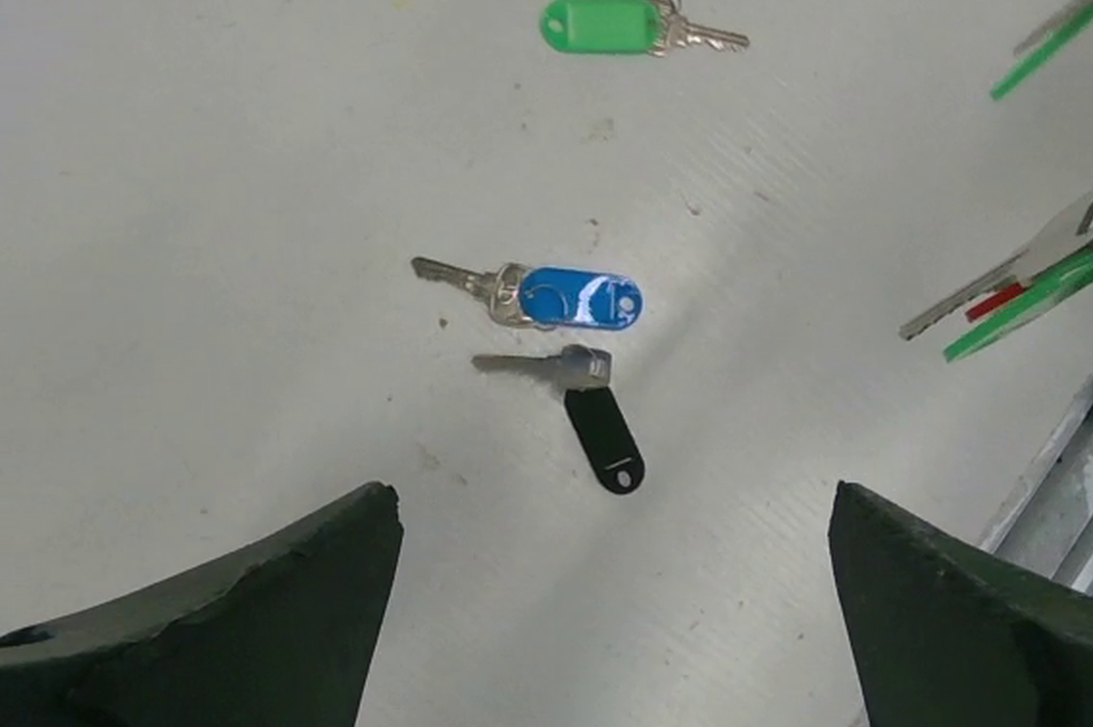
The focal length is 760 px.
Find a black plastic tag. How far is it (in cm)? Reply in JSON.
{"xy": [618, 464], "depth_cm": 29.7}
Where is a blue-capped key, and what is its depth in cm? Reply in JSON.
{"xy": [545, 297], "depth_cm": 29.5}
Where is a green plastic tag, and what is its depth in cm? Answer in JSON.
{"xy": [580, 24], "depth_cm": 30.6}
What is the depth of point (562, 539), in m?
0.295
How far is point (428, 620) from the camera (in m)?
0.284
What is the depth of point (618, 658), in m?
0.295
